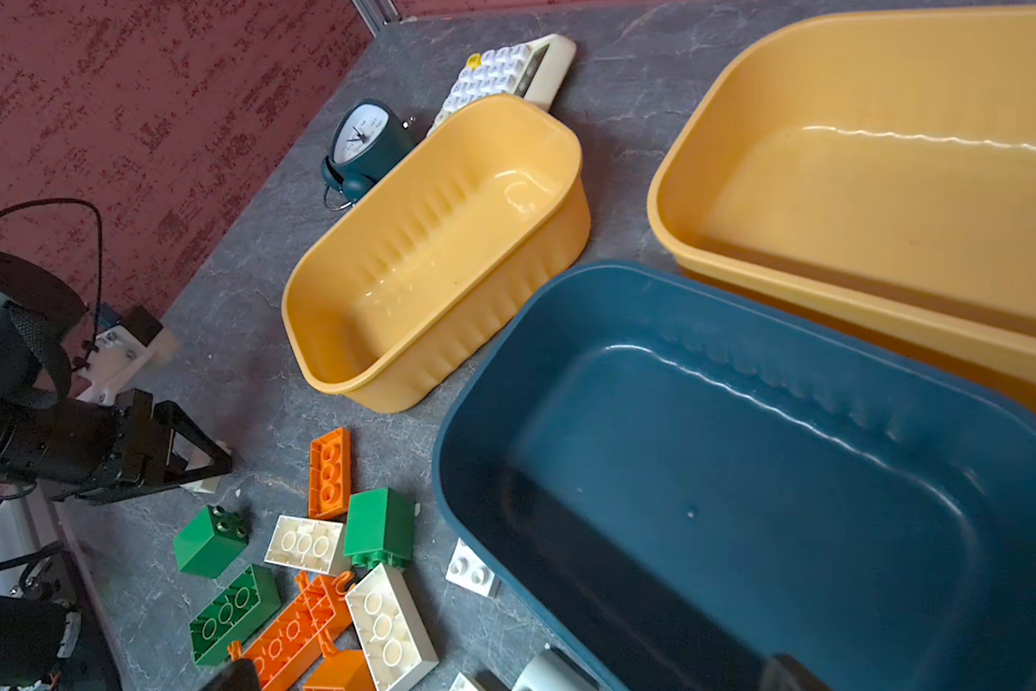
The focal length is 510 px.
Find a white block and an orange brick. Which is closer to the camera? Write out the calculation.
White block: at (396, 642), depth ≈ 29.1 cm
Orange brick: at (330, 453), depth ≈ 40.0 cm
Depths: 29.1 < 40.0
Answer: white block
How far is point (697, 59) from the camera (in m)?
0.412
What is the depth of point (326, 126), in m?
0.670
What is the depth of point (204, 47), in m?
0.628
